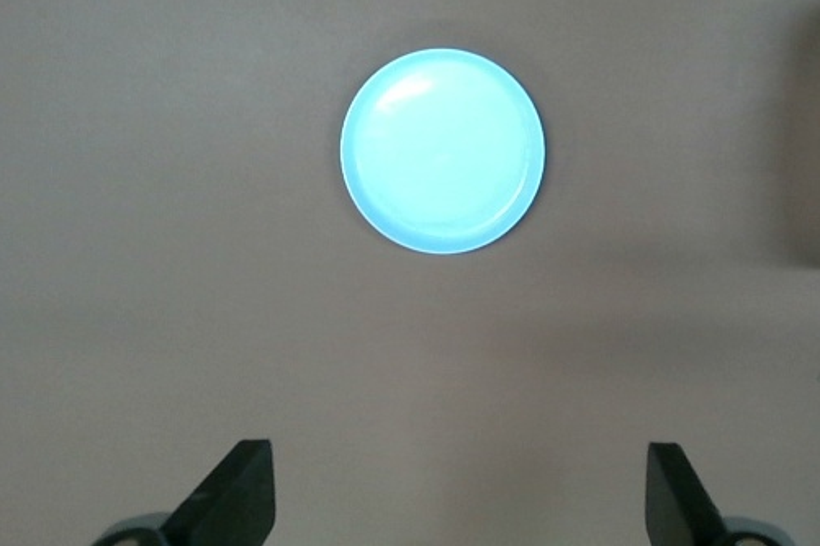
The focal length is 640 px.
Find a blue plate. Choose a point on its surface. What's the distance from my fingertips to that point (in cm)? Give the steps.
Where the fingertips would meet: at (459, 478), depth ≈ 16.4 cm
Blue plate: at (441, 134), depth ≈ 58.9 cm
Forward = object depth − fingertip depth = 58.9 − 16.4 = 42.5 cm
Right of the fingertips ≈ -4.4 cm
Down from the fingertips ≈ -15.9 cm
Total distance = √(forward² + right² + down²) = √(42.5² + (-4.4)² + (-15.9)²) = 45.6 cm
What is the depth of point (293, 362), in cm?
62.5
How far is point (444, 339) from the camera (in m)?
0.625
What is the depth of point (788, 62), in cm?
59.0
